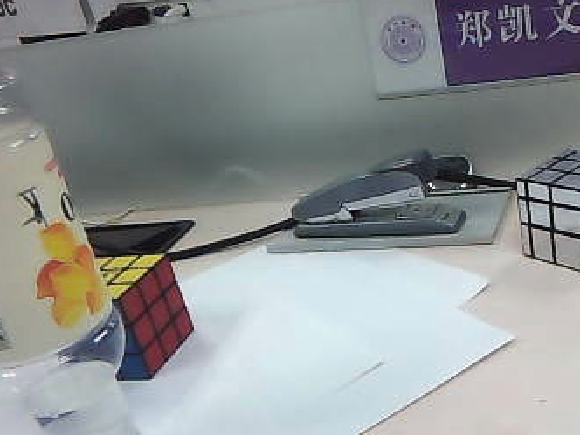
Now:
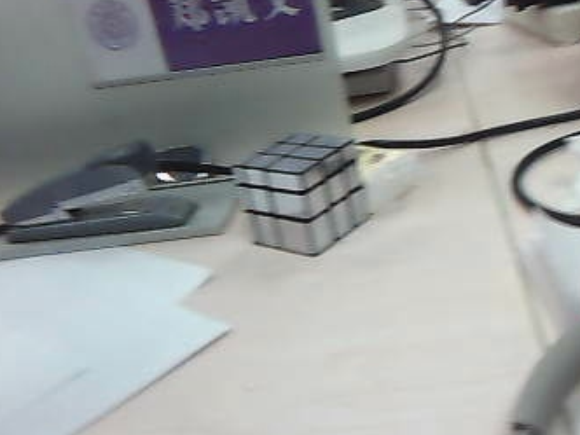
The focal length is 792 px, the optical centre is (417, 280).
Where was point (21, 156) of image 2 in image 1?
[304, 158]
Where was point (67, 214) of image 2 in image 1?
[349, 214]
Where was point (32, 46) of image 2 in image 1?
[329, 58]
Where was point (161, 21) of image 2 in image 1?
[447, 37]
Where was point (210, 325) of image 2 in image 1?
[495, 333]
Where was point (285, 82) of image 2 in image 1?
[559, 99]
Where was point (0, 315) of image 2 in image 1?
[297, 303]
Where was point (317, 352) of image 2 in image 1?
out of view
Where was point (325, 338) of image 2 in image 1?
out of view
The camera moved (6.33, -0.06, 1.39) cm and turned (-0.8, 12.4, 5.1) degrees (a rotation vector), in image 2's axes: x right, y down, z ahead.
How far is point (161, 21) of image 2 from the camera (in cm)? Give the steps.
Match in image 1: (447, 37)
Lens distortion: small
Without the rotation = (447, 37) rotated by (0.8, -12.4, -5.1) degrees = (251, 26)
Shift in x = 251 - 161 = 90 px
Pixels from centre = 251 - 417 = -166 px
Depth = (focal length * move right - pixels from centre * move ahead) / shift = (792 * 6.33 - (-166) * 1.39) / 90 = (5013.36 - (-230.74)) / 90 = 5244.1 / 90 = 58.3 cm
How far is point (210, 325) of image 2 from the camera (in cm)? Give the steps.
Match in image 1: (495, 333)
Lens distortion: small
Without the rotation = (495, 333) rotated by (0.8, -12.4, -5.1) degrees = (327, 322)
Shift in x = 327 - 210 = 117 px
Pixels from centre = 327 - 417 = -90 px
Depth = (focal length * move right - pixels from centre * move ahead) / shift = (792 * 6.33 - (-90) * 1.39) / 117 = (5013.36 - (-125.1)) / 117 = 5138.46 / 117 = 43.9 cm
